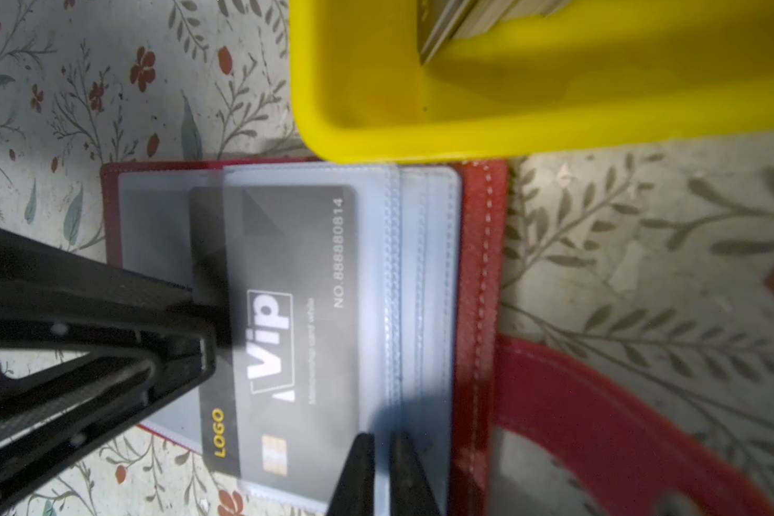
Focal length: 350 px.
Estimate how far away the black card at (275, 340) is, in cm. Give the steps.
Actual size ≈ 8.4 cm
Edge pixels: (273, 187), (277, 488)
Size in the image = √((277 − 273)² + (488 − 187)²) = 301 px
Distance from the camera = focal length × actual size ÷ size in the image = 350 × 8.4 ÷ 301 = 9.8 cm
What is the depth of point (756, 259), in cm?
6.6
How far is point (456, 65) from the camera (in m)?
0.086
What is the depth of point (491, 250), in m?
0.083
